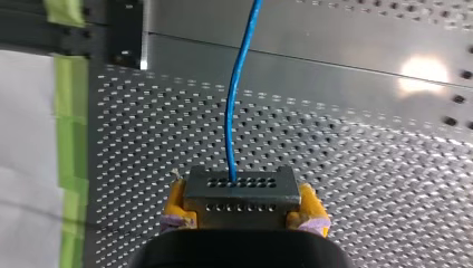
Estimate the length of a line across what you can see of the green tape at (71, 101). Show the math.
Physical size ≈ 4.7 cm
Edges: (58, 161), (86, 161)
Apparent size = 86 - 58 = 28 px
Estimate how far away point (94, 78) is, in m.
0.49
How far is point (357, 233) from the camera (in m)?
0.50
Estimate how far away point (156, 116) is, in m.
0.49
